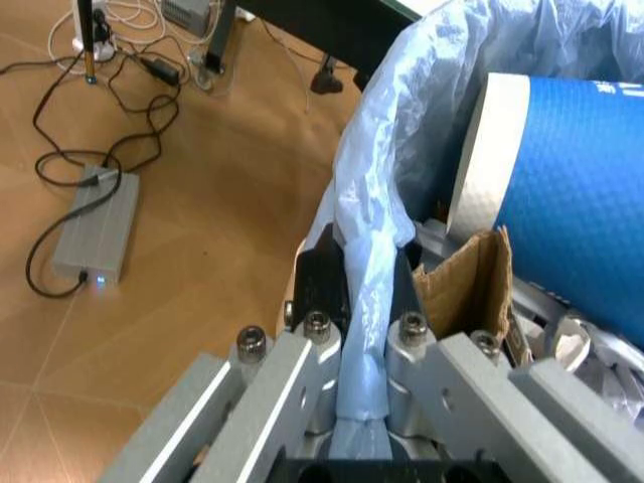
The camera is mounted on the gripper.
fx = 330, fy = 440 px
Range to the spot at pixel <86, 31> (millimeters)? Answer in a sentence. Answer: The camera sees the spot at pixel <86, 31> at a depth of 946 millimeters.
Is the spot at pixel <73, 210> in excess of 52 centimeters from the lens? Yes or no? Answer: Yes.
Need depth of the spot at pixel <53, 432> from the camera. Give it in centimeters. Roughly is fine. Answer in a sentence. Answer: Relative to the camera, the spot at pixel <53, 432> sits at a depth of 64 centimeters.
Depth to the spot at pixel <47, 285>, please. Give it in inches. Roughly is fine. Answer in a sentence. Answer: The estimated depth of the spot at pixel <47, 285> from the camera is 29 inches.
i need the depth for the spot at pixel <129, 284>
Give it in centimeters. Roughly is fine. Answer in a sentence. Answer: The distance between the lens and the spot at pixel <129, 284> is 82 centimeters.
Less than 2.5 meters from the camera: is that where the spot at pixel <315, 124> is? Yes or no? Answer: Yes.
